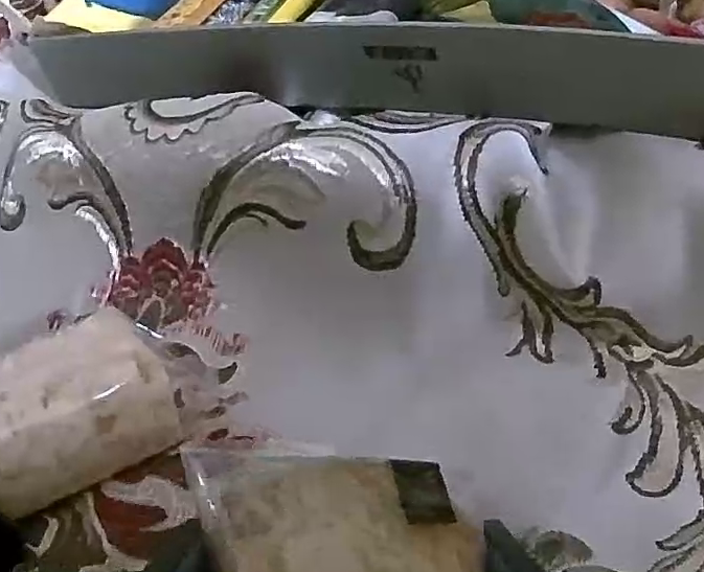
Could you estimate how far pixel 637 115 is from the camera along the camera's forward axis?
8.33 inches

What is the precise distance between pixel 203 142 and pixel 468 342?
0.319 ft

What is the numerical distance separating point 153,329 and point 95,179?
0.181ft

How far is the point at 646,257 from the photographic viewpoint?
19.6 cm

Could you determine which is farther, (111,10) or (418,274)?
(111,10)

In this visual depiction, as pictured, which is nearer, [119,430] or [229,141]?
[119,430]

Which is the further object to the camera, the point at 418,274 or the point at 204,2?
the point at 204,2

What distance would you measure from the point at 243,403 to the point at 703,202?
13.7 centimetres

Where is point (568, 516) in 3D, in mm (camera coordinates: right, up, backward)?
(49, -51, -166)

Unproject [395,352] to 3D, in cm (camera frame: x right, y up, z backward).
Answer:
(1.2, -1.8, -21.2)

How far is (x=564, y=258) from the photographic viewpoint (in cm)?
20.4

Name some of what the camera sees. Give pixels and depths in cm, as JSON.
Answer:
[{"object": "rice bar", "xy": [33, 407], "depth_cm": 18.2}, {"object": "grey tray", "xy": [441, 77], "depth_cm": 23.1}]

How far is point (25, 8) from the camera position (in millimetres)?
341

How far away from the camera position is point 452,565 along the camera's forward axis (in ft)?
0.391

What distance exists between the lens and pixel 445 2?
284 millimetres

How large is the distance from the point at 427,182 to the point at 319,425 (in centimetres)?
7.1

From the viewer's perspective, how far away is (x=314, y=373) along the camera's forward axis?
214mm

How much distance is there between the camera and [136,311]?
0.792 feet
